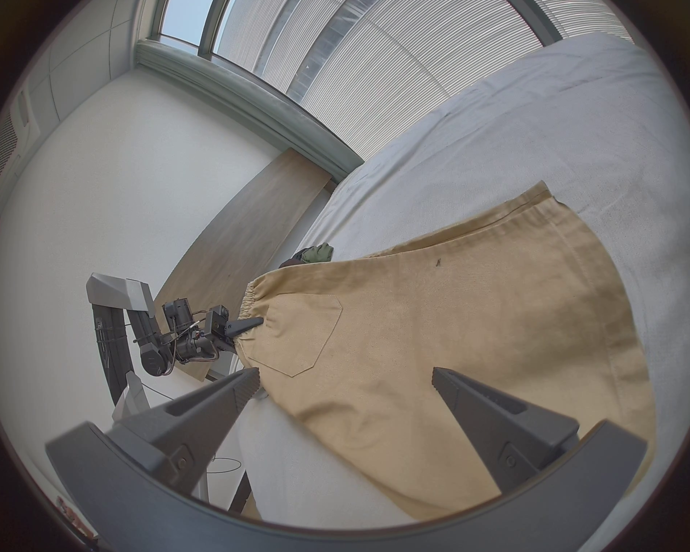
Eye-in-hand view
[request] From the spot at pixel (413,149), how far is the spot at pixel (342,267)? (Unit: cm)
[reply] 46.7 cm
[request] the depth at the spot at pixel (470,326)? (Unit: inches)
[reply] 5.1 in
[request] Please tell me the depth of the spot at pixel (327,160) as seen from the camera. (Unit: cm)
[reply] 118.9 cm
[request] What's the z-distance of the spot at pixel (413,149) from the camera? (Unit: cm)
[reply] 47.8 cm
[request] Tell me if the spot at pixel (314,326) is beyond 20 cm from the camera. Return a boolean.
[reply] True
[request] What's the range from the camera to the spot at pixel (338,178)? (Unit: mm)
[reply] 1300 mm
